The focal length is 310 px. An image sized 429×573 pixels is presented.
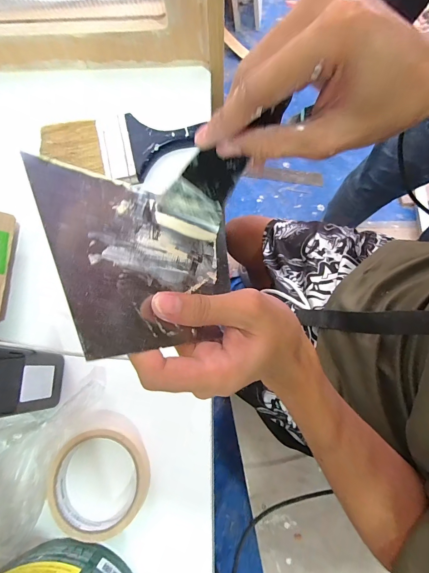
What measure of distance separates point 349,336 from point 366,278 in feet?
0.308

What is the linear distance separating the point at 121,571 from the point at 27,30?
617mm

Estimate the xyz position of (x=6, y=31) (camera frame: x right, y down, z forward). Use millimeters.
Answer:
(-267, -327, 405)

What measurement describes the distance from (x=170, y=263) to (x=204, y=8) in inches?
14.38

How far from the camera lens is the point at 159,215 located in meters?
0.201

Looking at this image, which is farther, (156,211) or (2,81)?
(2,81)

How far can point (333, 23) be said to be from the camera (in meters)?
0.131

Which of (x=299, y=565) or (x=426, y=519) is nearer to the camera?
(x=426, y=519)

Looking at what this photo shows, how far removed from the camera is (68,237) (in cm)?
14.9

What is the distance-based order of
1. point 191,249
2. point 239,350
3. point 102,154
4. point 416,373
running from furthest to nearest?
point 102,154
point 416,373
point 191,249
point 239,350

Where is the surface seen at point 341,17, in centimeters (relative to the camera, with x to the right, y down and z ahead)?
(5.3, -11.1, 13.0)

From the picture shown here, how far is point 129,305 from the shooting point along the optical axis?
0.539ft

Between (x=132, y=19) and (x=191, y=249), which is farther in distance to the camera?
(x=132, y=19)

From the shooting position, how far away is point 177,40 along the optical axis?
1.348 feet

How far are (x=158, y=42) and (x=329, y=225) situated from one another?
1.212 ft

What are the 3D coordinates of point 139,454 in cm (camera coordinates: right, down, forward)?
(-7.2, 16.1, 30.2)

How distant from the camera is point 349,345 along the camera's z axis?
0.379 metres

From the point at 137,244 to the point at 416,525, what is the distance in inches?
12.15

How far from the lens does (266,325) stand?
19.4cm

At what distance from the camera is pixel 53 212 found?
147mm

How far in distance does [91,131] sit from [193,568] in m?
1.542

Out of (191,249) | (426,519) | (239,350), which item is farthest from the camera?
(426,519)

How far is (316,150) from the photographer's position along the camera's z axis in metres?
0.181
